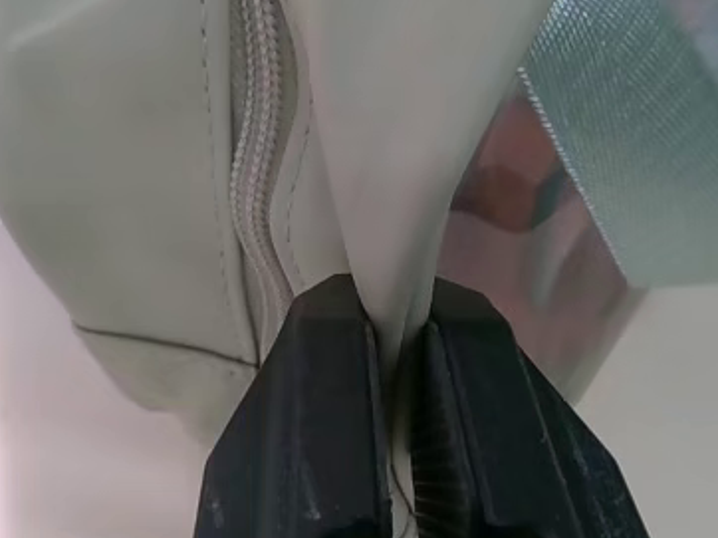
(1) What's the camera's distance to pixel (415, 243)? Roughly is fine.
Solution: 0.08 m
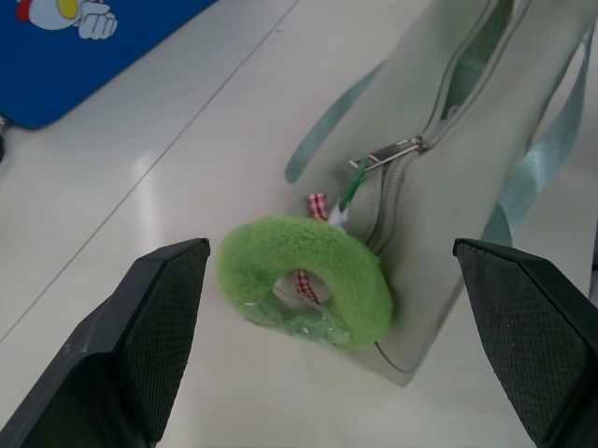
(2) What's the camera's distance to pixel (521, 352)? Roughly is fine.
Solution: 0.07 m
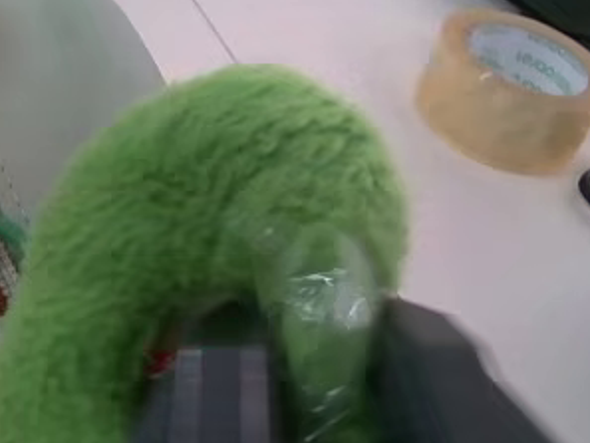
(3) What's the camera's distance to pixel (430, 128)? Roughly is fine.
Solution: 0.47 m
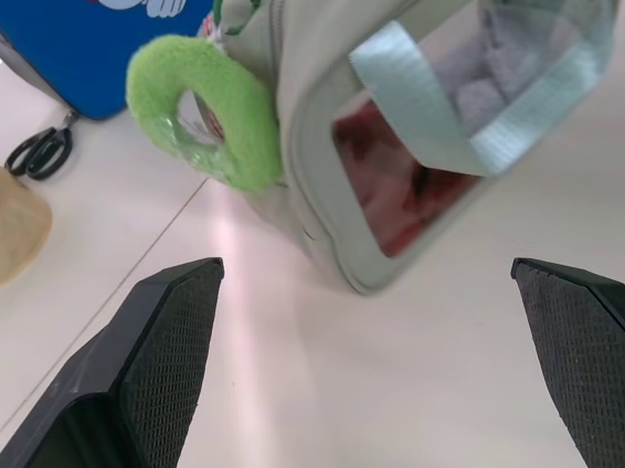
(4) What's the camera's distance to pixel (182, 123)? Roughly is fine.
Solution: 0.20 m
